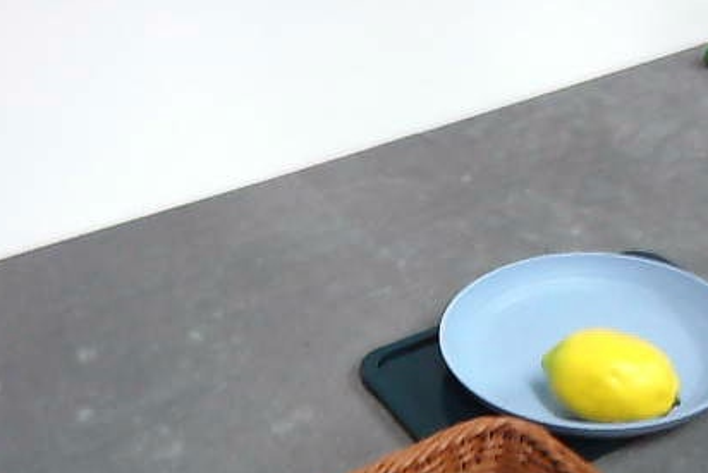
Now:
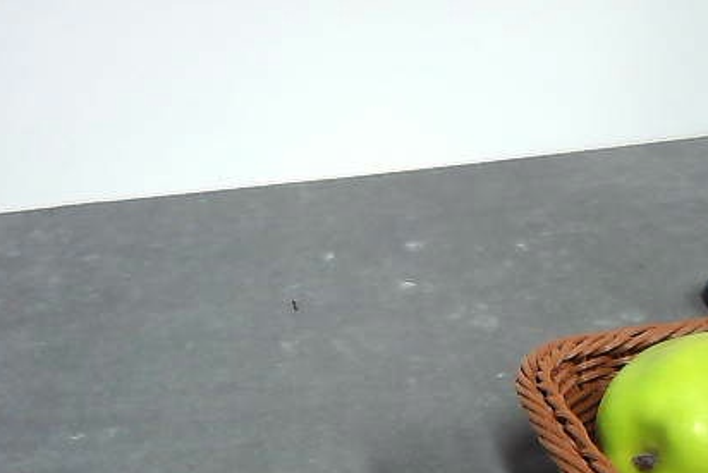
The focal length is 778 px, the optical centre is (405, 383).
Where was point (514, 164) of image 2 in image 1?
[178, 215]
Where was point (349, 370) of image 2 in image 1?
out of view
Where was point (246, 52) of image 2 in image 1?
out of view
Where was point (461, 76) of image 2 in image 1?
[98, 140]
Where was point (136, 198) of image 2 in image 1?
out of view
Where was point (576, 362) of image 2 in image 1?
out of view
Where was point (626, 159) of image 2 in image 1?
[285, 194]
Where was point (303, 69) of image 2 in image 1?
out of view
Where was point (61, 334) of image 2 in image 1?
out of view
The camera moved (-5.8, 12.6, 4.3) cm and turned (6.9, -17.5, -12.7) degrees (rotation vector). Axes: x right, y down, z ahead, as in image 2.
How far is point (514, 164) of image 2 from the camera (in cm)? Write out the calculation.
Match in image 1: (178, 215)
Lens distortion: small
Without the rotation = (178, 215) rotated by (-6.9, 17.5, 12.7) degrees = (452, 297)
Disparity in y = 297 − 164 = 133 px
Pixels from centre = 297 − 383 = -86 px
Depth = (focal length × move down − pixels from centre × move ahead) ÷ disparity = (778 × 12.6 − (-86) × 4.3) ÷ 133 = (9802.8 − (-369.8)) ÷ 133 = 10172.6 ÷ 133 = 76.5 cm
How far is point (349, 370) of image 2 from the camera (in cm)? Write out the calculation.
Match in image 1: out of view, so can't triangulate
Estimated depth ≈ 44.0 cm
